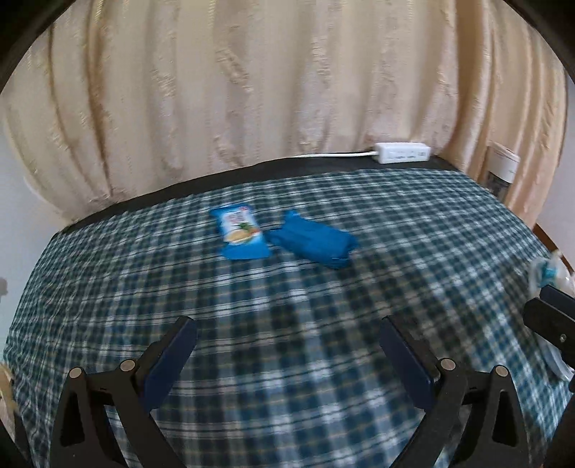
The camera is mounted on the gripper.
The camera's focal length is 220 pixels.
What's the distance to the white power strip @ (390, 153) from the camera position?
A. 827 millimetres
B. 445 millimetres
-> B. 445 millimetres
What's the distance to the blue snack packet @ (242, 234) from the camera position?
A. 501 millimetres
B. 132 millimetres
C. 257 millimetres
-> C. 257 millimetres
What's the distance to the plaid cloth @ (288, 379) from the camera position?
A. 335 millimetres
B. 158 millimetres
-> B. 158 millimetres
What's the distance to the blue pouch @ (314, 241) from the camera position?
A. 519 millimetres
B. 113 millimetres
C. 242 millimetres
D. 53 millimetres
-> C. 242 millimetres
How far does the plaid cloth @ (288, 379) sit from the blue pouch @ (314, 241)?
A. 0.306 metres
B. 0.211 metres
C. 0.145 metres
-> C. 0.145 metres
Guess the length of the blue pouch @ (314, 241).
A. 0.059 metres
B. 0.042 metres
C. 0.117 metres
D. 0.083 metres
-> D. 0.083 metres
